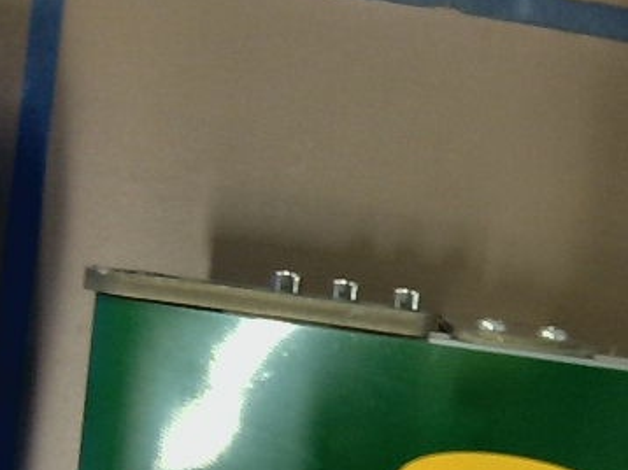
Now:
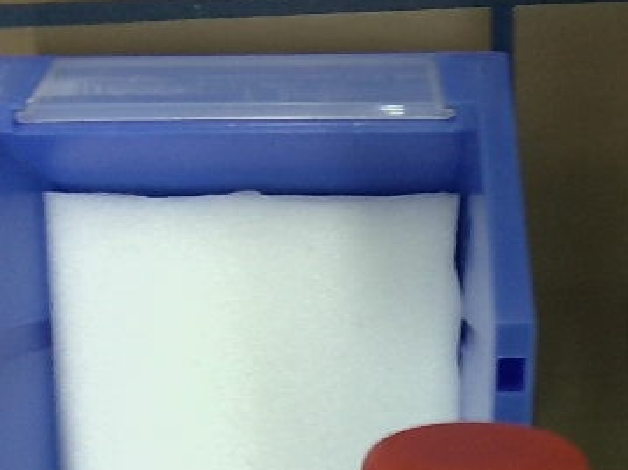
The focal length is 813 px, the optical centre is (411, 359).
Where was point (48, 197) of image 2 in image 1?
out of view
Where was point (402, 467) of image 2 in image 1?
moved
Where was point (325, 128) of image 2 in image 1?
out of view
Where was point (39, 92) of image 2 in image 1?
out of view
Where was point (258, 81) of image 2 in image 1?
out of view
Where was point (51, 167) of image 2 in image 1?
out of view
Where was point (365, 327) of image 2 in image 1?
out of view
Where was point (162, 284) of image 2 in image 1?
out of view
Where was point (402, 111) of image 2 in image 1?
out of view
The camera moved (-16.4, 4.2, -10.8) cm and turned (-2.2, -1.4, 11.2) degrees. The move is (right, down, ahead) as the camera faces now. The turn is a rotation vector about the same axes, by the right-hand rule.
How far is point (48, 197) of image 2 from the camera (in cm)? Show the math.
Match in image 1: out of view, so can't triangulate
Depth ≈ 33.2 cm
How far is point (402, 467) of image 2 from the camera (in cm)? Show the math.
Match in image 1: it moved, so can't triangulate
Depth ≈ 13.8 cm
